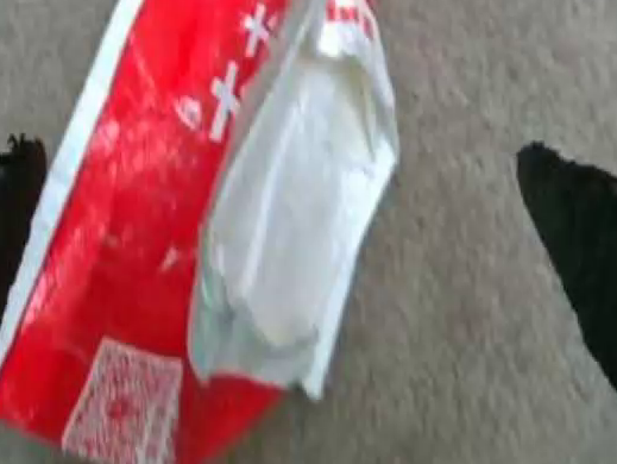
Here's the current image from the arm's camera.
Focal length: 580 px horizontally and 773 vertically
**So how far away from us is the packet near 163,209 in this picture (cm)? Format: JSON**
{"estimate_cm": 17.2}

**How far is the point at 322,263 from me, looking through this camera (cm)? Format: JSON**
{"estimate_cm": 18.1}

**What's the distance to the point at 123,215 from the camera position (cm)? Format: JSON**
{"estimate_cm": 17.0}

**From where the camera stands, is the point at 477,221 or the point at 52,252 closer? Format: JSON**
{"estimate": "point at 52,252"}

